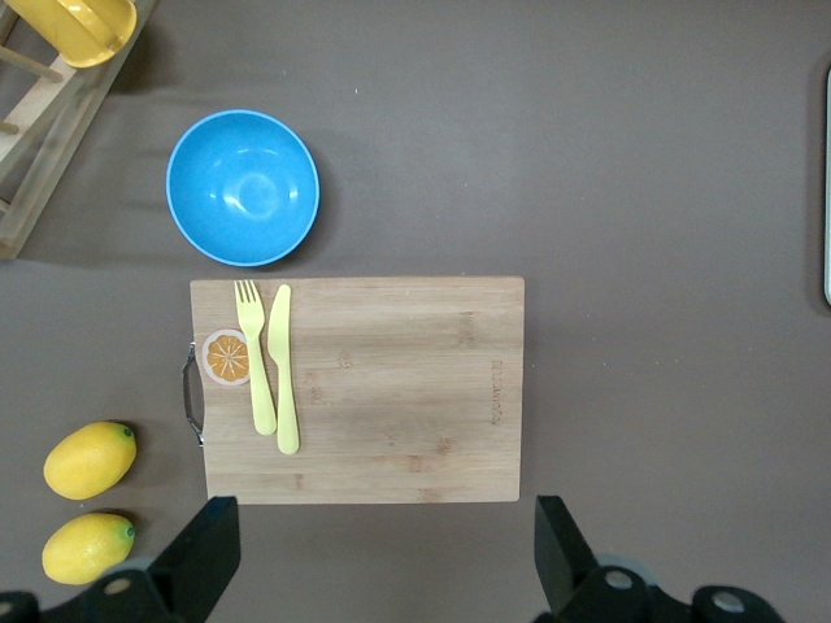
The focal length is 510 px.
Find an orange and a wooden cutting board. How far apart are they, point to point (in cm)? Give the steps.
Orange: pixel (223, 349), depth ≈ 49.6 cm
Wooden cutting board: pixel (408, 362), depth ≈ 50.5 cm
Offset in the image plane ≈ 18.3 cm
Depth offset = 50.5 − 49.6 = 0.9 cm
Distance = √(offset in the image plane² + depth offset²) = √(18.3² + 0.9²) = 18.3 cm
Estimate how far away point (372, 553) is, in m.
0.545
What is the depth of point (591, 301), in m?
0.509
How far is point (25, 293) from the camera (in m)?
0.500
